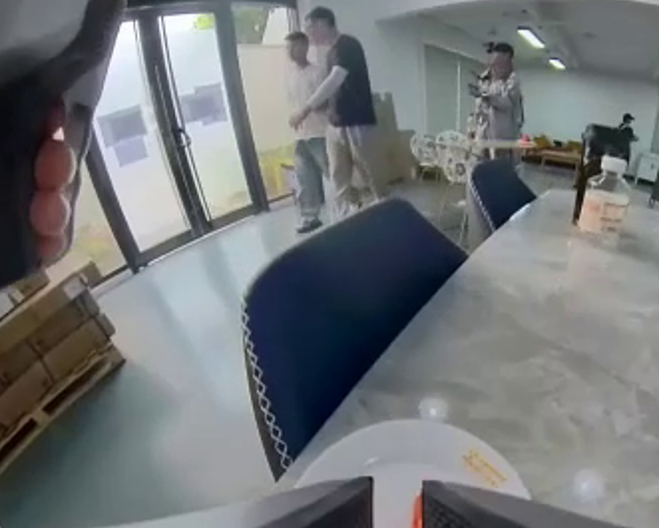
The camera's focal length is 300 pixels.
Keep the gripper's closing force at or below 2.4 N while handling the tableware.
Question: What's the distance to the surface at column 437, row 413 from the camera position? Measure in inches. Just the number.
Answer: 8.0

Question: From where the camera is, is the surface at column 188, row 216 the more distant one compared to the plate at column 405, row 443? (Y/N)
Answer: Y

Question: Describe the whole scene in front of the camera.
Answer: A marble-patterned table with a white plate and a bottle stands beside dark blue chairs in a bright, open room. Two people stand close together near tall glass doors, and others are further back. Cardboard boxes are stacked on a wooden pallet at the left.

Question: How far does the camera sit from the surface at column 498, row 389? Measure in inches. Just the number.
Answer: 8.1

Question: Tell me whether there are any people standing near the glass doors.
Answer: Yes, there are.

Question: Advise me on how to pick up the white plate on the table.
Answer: Grip it gently by the rim and keep it level so it doesn't slip or chip.

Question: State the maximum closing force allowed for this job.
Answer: 2.4 N

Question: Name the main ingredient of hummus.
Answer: Chickpeas

